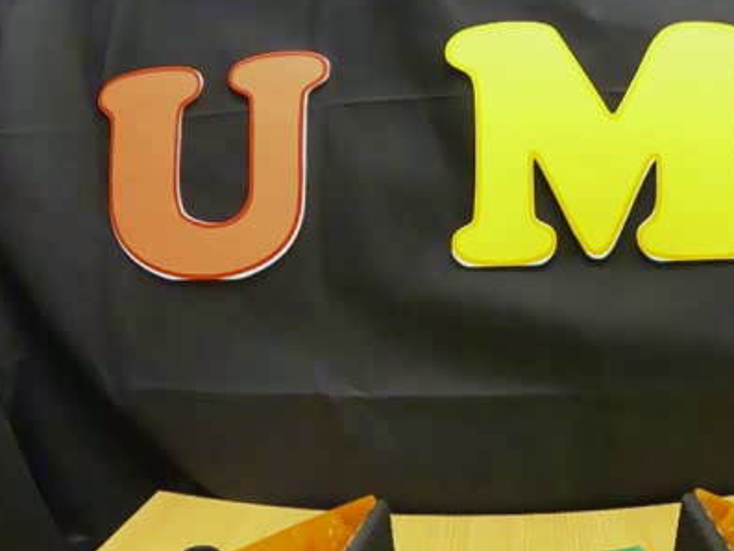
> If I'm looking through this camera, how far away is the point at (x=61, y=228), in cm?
72.0 cm
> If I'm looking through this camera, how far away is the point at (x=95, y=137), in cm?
72.7 cm
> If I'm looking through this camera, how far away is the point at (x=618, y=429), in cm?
60.5 cm
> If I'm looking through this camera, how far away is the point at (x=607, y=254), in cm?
58.5 cm
